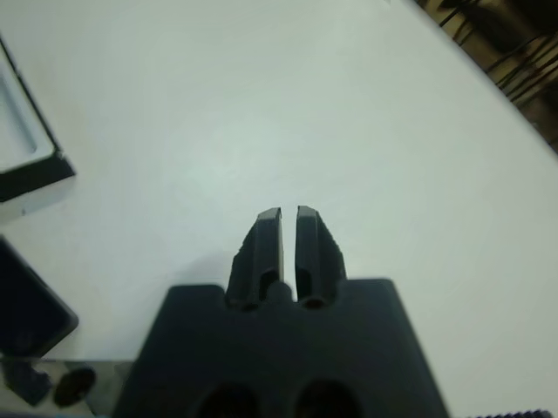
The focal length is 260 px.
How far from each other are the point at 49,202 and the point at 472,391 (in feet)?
0.989

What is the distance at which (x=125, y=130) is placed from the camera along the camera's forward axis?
0.175 m

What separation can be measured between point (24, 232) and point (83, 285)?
42 millimetres

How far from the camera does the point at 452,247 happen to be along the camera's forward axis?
0.761 ft

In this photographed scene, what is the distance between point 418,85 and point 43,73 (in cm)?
37.3

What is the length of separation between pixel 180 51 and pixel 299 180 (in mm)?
151

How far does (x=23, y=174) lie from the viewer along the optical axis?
12.8 centimetres

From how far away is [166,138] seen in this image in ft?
0.598

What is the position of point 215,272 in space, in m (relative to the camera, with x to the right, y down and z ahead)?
(-0.044, 0.030, 0.157)

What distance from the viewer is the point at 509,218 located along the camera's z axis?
277 mm

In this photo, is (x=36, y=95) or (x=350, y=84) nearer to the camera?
(x=36, y=95)

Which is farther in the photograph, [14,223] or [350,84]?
[350,84]

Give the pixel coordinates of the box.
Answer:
(26,152)

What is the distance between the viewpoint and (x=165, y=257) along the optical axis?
15.1 cm

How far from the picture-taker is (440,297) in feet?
0.678

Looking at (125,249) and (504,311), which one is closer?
(125,249)

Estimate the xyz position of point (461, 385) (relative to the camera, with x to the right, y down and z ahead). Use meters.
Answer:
(0.125, 0.116, 0.183)

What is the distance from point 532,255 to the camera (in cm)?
26.6
